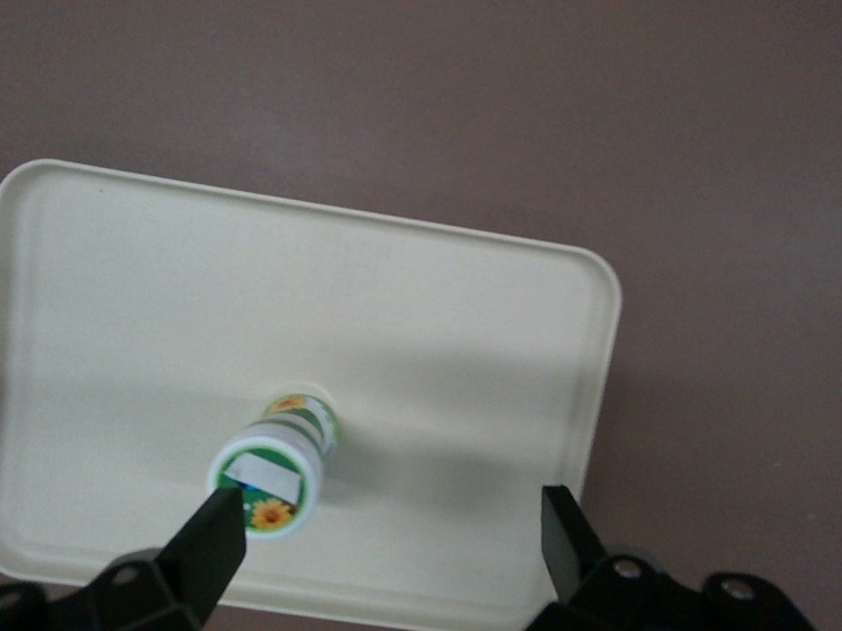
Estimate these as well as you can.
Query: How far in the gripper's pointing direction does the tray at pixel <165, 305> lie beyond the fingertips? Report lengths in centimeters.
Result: 17.0 centimeters
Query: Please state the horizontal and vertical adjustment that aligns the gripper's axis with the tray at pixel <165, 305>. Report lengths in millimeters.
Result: Left 157 millimeters, then up 39 millimeters
